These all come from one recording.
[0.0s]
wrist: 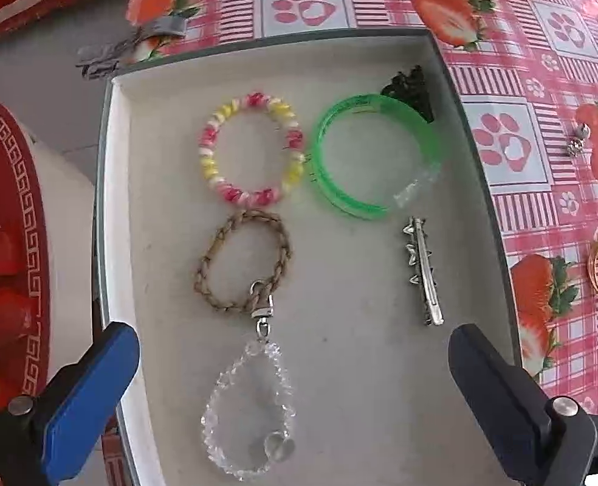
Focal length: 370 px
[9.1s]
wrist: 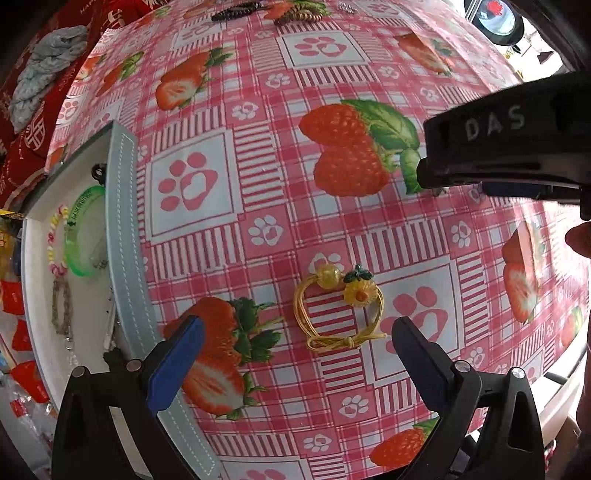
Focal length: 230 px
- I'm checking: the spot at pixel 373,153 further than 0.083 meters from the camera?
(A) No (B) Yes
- B
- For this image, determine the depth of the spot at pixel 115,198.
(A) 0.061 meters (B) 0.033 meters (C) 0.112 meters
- C
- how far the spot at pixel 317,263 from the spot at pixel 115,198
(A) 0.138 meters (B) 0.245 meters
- A
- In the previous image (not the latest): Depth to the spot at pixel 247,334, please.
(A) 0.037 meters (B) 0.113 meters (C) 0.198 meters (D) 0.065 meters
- C
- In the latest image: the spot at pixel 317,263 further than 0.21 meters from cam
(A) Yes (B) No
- B
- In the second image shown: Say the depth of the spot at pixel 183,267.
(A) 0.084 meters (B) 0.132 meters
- B
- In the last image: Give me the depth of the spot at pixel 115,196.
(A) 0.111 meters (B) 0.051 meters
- A
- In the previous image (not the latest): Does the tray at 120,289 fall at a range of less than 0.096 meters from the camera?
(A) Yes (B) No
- B
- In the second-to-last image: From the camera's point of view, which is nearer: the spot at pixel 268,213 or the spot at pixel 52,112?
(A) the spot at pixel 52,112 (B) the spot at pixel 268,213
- B
